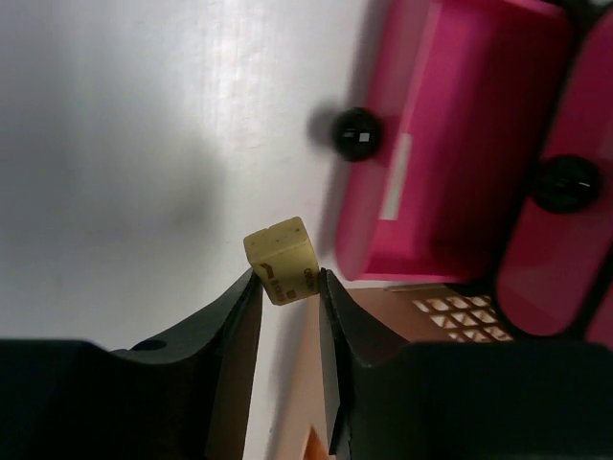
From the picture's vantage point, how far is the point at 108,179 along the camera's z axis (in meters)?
0.193

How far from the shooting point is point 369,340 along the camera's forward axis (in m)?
0.080

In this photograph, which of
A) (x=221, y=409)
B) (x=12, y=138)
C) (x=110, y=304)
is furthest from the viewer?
(x=110, y=304)

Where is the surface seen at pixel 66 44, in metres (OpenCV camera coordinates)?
(-0.107, -0.085, 0.164)

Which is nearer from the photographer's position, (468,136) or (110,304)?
(110,304)

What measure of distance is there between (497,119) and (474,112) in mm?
19

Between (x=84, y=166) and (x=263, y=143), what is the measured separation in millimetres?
93

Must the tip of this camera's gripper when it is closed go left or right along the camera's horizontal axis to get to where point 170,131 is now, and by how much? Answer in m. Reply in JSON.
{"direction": "left", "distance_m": 0.065}

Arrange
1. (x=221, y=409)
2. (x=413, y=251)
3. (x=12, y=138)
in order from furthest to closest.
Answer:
(x=413, y=251), (x=12, y=138), (x=221, y=409)

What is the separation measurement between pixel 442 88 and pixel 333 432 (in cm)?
22.3

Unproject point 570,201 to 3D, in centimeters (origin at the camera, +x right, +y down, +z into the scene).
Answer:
(13.1, -1.7, 18.4)

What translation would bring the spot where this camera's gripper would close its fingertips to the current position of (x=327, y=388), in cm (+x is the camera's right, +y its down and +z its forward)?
(1.2, 2.3, -5.3)

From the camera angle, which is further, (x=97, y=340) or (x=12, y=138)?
(x=97, y=340)

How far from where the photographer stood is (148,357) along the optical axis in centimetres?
6.4

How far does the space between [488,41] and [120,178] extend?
0.762 ft

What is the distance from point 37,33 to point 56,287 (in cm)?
12.6

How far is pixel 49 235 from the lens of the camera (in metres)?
0.192

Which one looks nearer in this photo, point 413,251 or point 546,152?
point 546,152

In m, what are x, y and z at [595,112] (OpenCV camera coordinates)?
(0.145, -0.062, 0.186)

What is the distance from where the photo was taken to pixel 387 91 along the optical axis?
0.208m

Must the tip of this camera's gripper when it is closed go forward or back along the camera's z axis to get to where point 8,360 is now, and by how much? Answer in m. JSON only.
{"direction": "back", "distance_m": 0.117}

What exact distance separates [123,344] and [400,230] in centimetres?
20.0

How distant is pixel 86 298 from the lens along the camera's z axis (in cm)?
21.3

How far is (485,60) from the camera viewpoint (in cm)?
23.6

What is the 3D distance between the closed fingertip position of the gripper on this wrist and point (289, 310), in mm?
128

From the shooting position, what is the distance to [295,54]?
202 mm

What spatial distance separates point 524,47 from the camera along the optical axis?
0.231 metres
